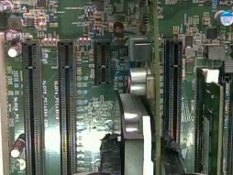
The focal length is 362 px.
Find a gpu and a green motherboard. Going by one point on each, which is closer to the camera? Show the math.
Gpu: pixel (137, 154), depth ≈ 12.8 cm
Green motherboard: pixel (66, 17), depth ≈ 21.1 cm
Compare the depths: 12.8 < 21.1
Closer to the camera: gpu
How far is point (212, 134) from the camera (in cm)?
20.4
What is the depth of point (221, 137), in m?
0.198
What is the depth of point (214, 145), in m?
0.205
